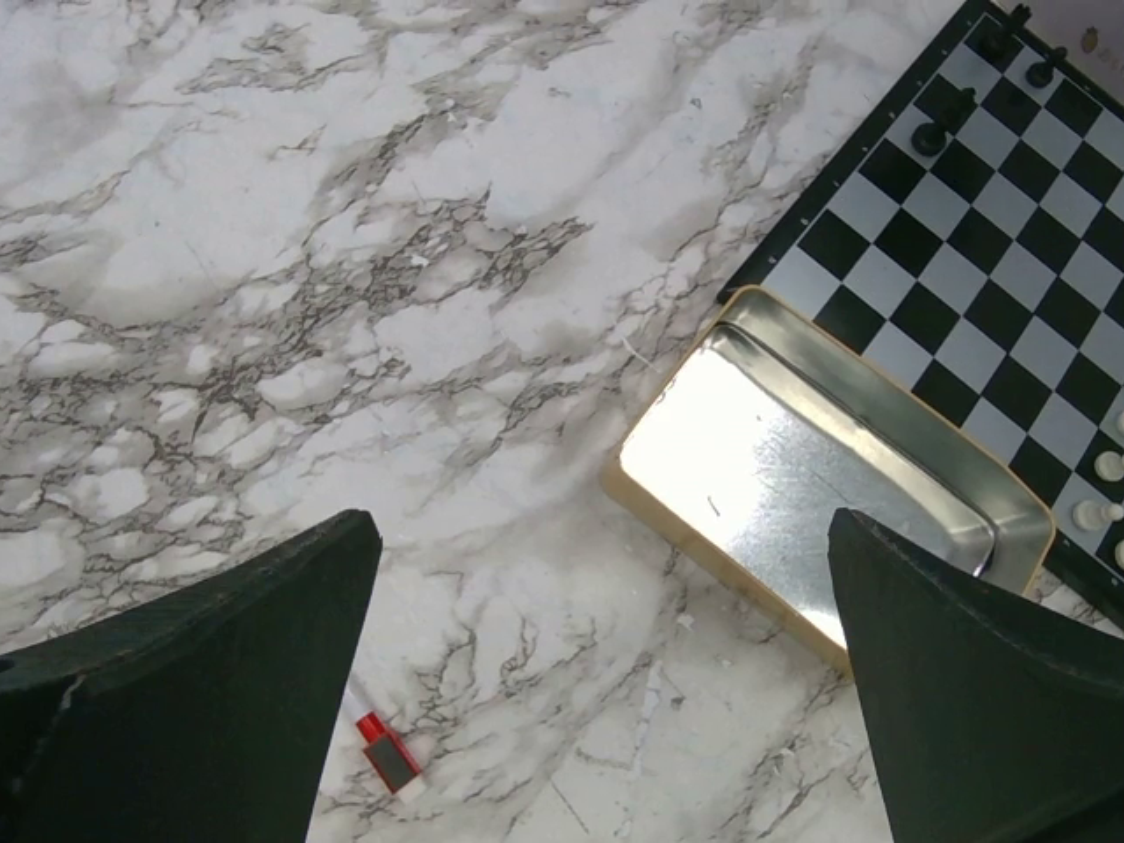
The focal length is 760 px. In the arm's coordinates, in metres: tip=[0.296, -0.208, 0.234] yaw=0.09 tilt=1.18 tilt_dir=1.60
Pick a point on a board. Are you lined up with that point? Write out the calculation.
Board: pixel (1000, 262)
Going straight down, the gripper lands at: (540, 610)
Gap right in the picture: about 0.249 m
Gap up in the picture: about 0.192 m
Picture right, in the arm's axes = (cos(yaw), sin(yaw)) = (cos(0.09), sin(0.09)) = (0.996, 0.090)
Picture up, in the arm's axes = (-sin(yaw), cos(yaw)) = (-0.090, 0.996)
Move = gap right * picture right + gap up * picture up = 0.249 * (0.996, 0.090) + 0.192 * (-0.090, 0.996) = (0.231, 0.214) m
New position = tip + move = (0.296, -0.208) + (0.231, 0.214) = (0.527, 0.006) m
Distance to move = sqrt(0.231^2 + 0.214^2) = 0.315 m
Lined up (within 0.02 m)? 0.315 >= 0.02, so no
